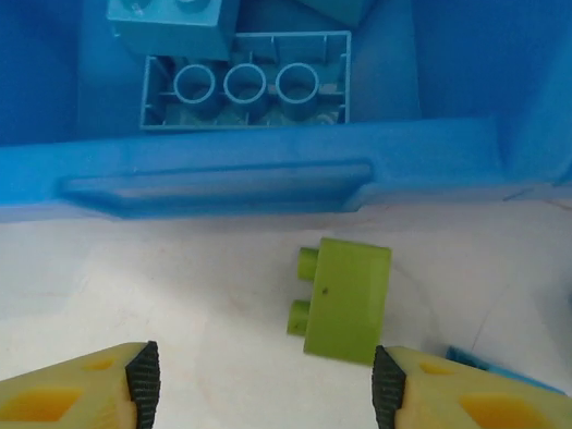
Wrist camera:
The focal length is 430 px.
Query: How far back from the lens is the spot at x=275, y=307 (centimetres)? Format: JSON
Result: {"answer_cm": 14.5}
Query: camera to the spot at x=154, y=43 distance pls
Measure in centimetres. Format: JSON
Result: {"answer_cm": 12.3}
Query: How far off is the spot at x=308, y=236 from whoever took this picture (centimetres)? Format: JSON
Result: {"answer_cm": 14.8}
Query: Is the spot at x=436, y=131 set back farther from the camera than the spot at x=424, y=297? Format: JSON
Result: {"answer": false}
Query: What's the depth of the spot at x=549, y=382 in this frame (centimetres)? Format: JSON
Result: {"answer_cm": 13.7}
Query: From the viewpoint of this shot, is the spot at x=511, y=256 under 30 centimetres away? Format: JSON
Result: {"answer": true}
Query: Estimate the real-world distance between the spot at x=154, y=43 and the spot at x=424, y=297. Measure in centimetres. Format: JSON
Result: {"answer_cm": 11.6}
